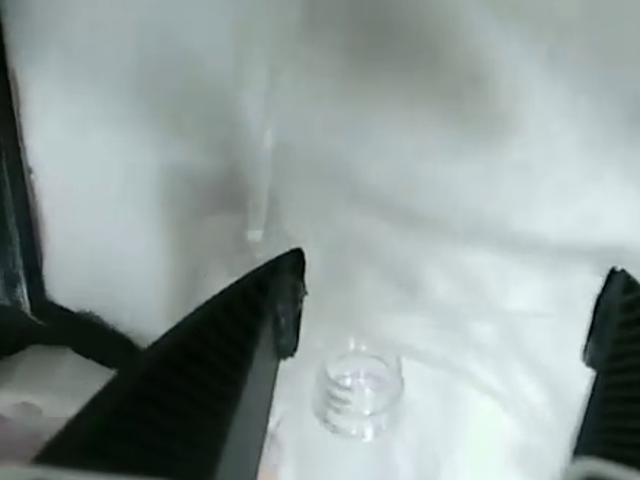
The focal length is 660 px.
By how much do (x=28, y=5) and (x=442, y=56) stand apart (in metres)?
0.086

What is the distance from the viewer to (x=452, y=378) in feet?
0.561

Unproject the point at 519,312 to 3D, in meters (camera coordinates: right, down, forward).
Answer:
(0.049, 0.018, 0.161)

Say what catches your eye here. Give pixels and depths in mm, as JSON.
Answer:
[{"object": "uncapped bottle", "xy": [359, 390], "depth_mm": 175}]

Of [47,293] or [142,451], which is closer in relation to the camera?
[142,451]

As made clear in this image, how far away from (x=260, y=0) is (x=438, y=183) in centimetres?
5.5

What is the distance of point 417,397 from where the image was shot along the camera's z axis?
0.175 meters

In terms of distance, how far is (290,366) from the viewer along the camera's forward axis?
17.4 centimetres

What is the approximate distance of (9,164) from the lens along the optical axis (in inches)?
5.94

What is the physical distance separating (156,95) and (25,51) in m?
0.028

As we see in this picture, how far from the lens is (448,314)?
0.163 meters

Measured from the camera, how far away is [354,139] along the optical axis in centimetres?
14.5

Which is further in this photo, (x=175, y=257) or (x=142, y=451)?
(x=175, y=257)

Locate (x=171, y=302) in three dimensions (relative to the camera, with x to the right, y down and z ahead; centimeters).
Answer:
(-3.7, 1.6, 16.8)

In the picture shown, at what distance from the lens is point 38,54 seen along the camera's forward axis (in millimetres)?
143

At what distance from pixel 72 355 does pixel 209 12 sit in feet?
0.311

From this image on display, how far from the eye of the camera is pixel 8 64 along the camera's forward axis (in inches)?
5.67
